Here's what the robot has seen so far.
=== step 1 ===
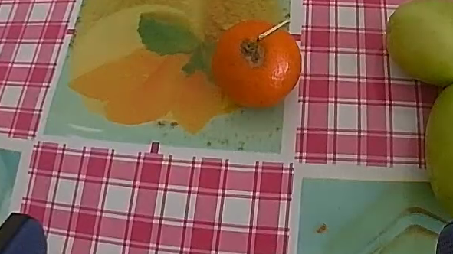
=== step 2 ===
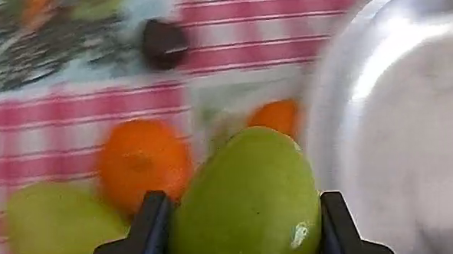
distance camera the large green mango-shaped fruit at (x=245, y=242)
Close to 0.095 meters.
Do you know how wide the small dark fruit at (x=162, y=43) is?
I'd estimate 0.025 meters.
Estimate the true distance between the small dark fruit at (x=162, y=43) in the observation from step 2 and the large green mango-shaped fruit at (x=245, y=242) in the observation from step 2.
About 0.136 meters apart.
